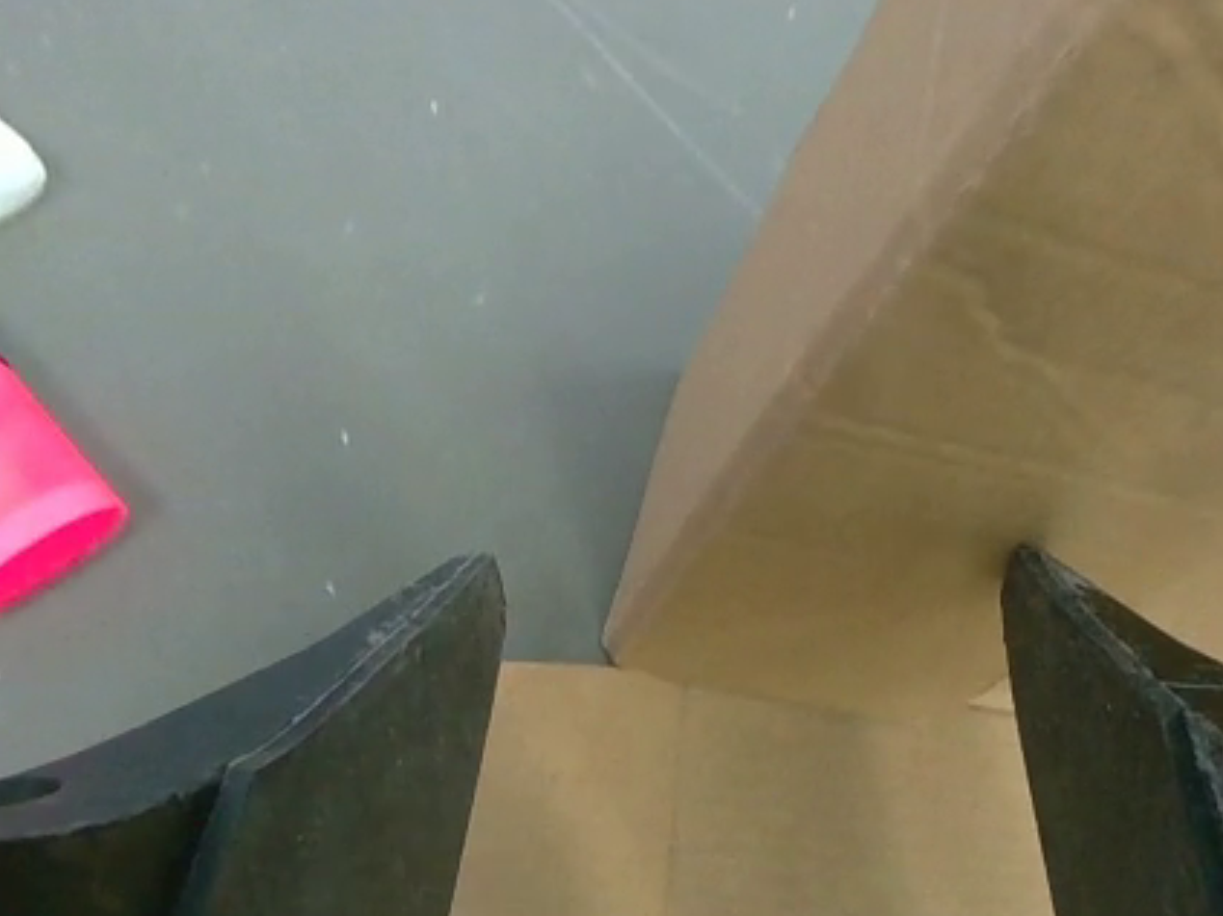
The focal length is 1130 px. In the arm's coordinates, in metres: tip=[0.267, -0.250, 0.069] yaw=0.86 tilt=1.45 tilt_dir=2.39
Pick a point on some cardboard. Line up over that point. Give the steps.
Cardboard: pixel (1209, 209)
Going straight down, the gripper lands at: (747, 574)
Error right in the image ≈ 0.015 m
Error up in the image ≈ 0.001 m
Image right, in the arm's axes = (cos(yaw), sin(yaw)) = (cos(0.86), sin(0.86)) = (0.652, 0.758)
Image up, in the arm's axes = (-sin(yaw), cos(yaw)) = (-0.758, 0.652)
Move = error right × image right + error up × image up = 0.015 × (0.652, 0.758) + 0.001 × (-0.758, 0.652) = (0.009, 0.012) m
New position = tip + move = (0.267, -0.250) + (0.009, 0.012) = (0.276, -0.238) m
Distance to move = √(0.009² + 0.012²) = 0.015 m
Lined up already (within 0.02 m)? 0.015 < 0.02, so yes
